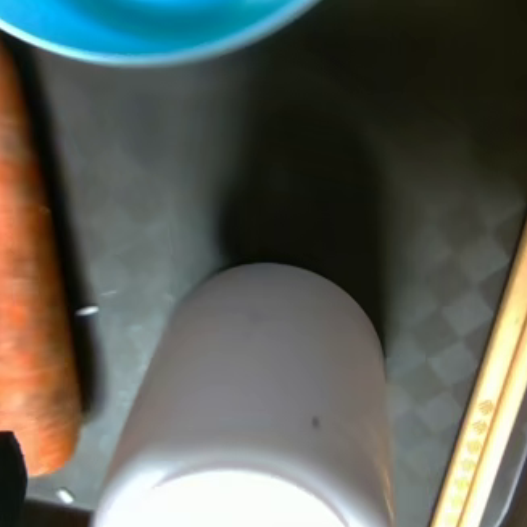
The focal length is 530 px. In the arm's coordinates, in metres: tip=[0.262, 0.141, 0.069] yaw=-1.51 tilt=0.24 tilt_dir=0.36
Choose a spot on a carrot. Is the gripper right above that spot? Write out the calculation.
Carrot: at (21, 324)
Going straight down, the gripper lands at: (265, 476)
Error right in the picture: about -0.074 m
Error up in the picture: about 0.011 m
Picture right, in the arm's axes = (cos(yaw), sin(yaw)) = (cos(-1.51), sin(-1.51)) = (0.061, -0.998)
Picture up, in the arm's axes = (-sin(yaw), cos(yaw)) = (0.998, 0.061)
Move = error right * picture right + error up * picture up = -0.074 * (0.061, -0.998) + 0.011 * (0.998, 0.061) = (0.006, 0.075) m
Goal = tip + move = (0.262, 0.141) + (0.006, 0.075) = (0.268, 0.216) m
Distance to move = sqrt(0.006^2 + 0.075^2) = 0.075 m
Lined up (within 0.02 m)? 0.075 >= 0.02, so no
